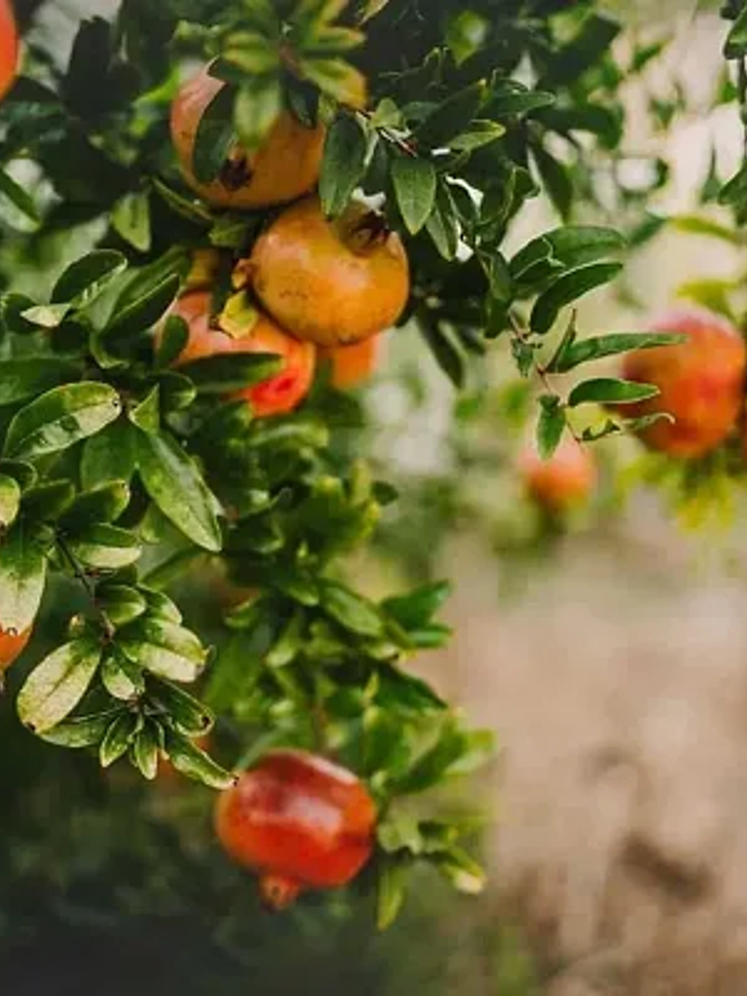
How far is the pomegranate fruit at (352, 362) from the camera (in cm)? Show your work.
Edges: (323, 361), (380, 344)
Actual size ≈ 3.4 cm
Apparent size = sqrt((380 - 323)^2 + (361 - 344)^2) = 59 px
Focal length ≈ 1510 px
Distance = focal length * actual size / apparent size = 1510 * 3.4 / 59 = 87.0 cm
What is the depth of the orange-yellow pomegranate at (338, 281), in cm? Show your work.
Edges: (246, 274), (410, 274)
Actual size ≈ 7.3 cm
Apparent size = 410 - 246 = 164 px
Distance = focal length * actual size / apparent size = 1510 * 7.3 / 164 = 67.2 cm
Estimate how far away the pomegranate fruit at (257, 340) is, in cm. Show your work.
Edges: (172, 311), (308, 392)
Actual size ≈ 7.5 cm
Apparent size = sqrt((308 - 172)^2 + (392 - 311)^2) = 158 px
Distance = focal length * actual size / apparent size = 1510 * 7.5 / 158 = 71.7 cm
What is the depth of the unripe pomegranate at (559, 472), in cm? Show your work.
Edges: (521, 476), (597, 476)
Actual size ≈ 7.6 cm
Apparent size = 597 - 521 = 76 px
Distance = focal length * actual size / apparent size = 1510 * 7.6 / 76 = 151.0 cm
